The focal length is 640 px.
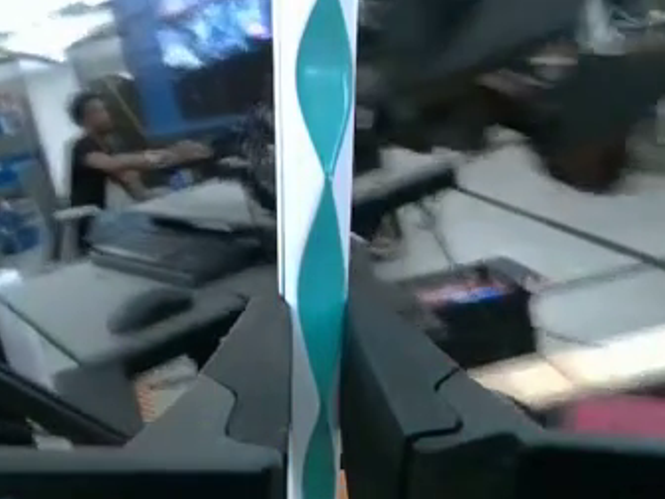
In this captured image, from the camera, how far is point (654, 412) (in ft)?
1.616

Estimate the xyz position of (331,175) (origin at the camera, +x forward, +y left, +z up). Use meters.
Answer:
(0.091, 0.000, 0.011)

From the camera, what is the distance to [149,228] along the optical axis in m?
1.259

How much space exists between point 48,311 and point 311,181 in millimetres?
1000

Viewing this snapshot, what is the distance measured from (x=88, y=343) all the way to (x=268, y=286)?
25.7cm

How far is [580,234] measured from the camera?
3469 millimetres

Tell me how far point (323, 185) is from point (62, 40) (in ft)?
14.717

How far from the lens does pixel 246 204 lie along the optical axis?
1139mm

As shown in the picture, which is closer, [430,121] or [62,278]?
[430,121]

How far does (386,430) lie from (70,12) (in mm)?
4565

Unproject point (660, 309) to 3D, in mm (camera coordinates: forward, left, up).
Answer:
(2582, -1201, -218)

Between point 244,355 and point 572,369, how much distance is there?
637 mm

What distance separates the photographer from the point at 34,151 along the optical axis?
13.838 ft

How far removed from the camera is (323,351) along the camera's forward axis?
0.095m

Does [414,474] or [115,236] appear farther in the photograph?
[115,236]

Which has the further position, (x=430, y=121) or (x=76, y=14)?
(x=76, y=14)

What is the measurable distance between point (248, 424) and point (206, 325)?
2.597 feet

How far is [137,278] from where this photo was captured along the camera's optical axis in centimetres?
104.8

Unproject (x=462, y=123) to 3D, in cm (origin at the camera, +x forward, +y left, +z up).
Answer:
(31.0, -6.0, 6.0)

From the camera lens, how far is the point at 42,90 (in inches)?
164.91

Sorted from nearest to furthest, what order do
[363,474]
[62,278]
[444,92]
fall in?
[363,474]
[444,92]
[62,278]

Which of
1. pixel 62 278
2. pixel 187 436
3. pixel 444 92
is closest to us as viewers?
pixel 187 436

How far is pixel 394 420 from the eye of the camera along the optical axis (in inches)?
2.68
